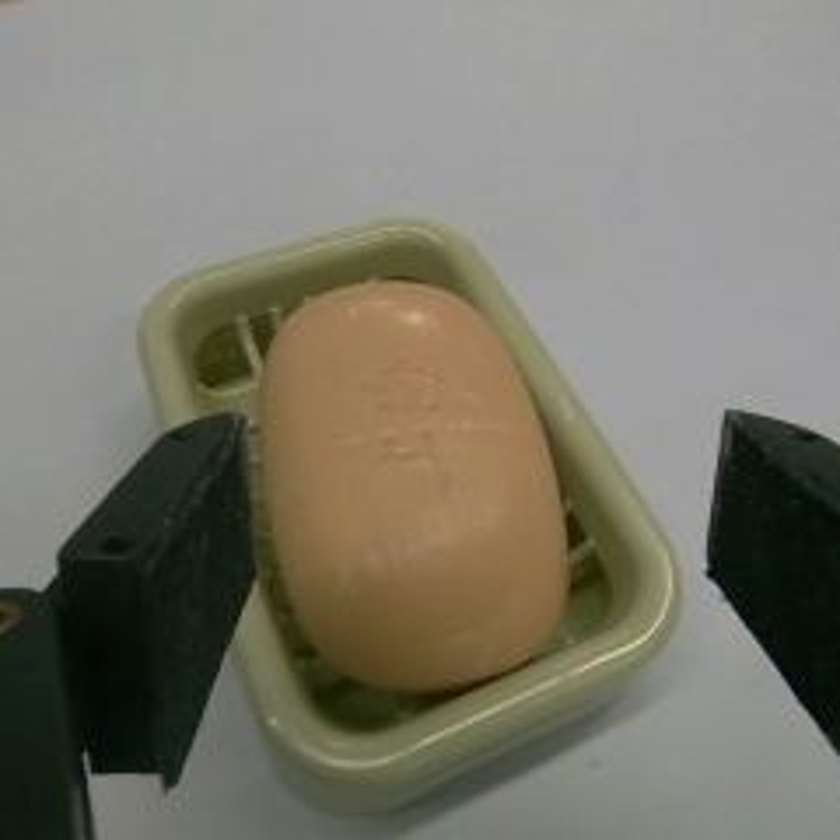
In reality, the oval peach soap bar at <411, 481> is 5.5 cm wide.
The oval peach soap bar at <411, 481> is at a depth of 13.8 cm.
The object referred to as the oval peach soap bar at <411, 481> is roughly 8.5 cm long.
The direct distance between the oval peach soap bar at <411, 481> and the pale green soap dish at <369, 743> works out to 4.5 cm.
